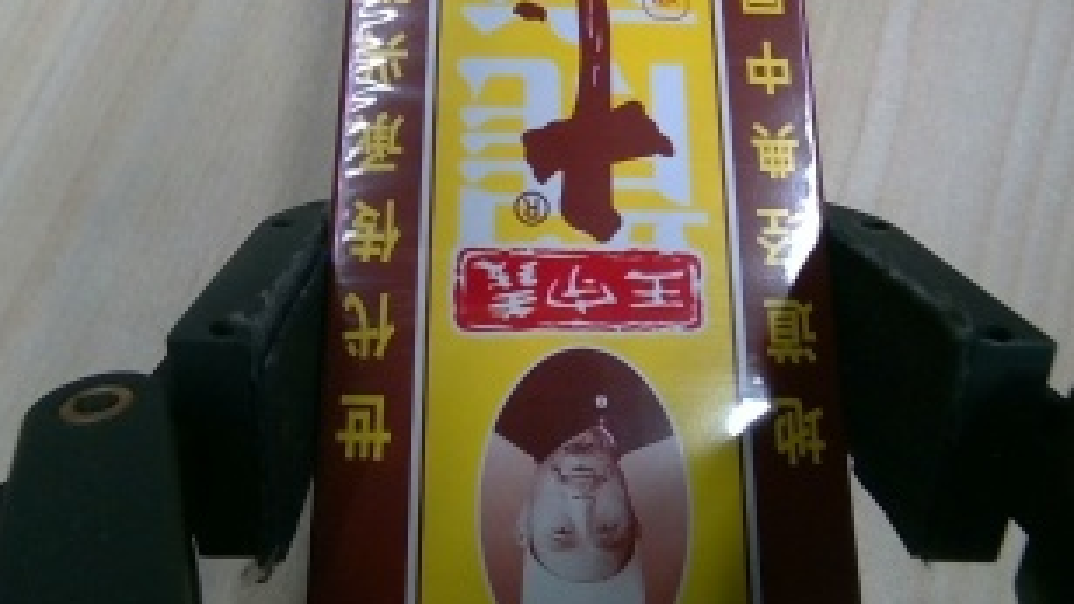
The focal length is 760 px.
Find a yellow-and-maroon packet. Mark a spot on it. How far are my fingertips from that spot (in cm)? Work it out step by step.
Where the fingertips would meet: at (571, 249), depth ~ 11.2 cm
Yellow-and-maroon packet: at (580, 448), depth ~ 7.2 cm
Forward = object depth - fingertip depth = 7.2 - 11.2 = -4.0 cm
Right of the fingertips ~ -0.3 cm
Down from the fingertips ~ 1.7 cm
Total distance = sqrt(forward**2 + right**2 + down**2) = sqrt((-4.0)**2 + (-0.3)**2 + 1.7**2) = 4.4 cm
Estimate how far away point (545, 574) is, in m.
0.069
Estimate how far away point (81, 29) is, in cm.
11.9
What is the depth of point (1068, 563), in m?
0.058
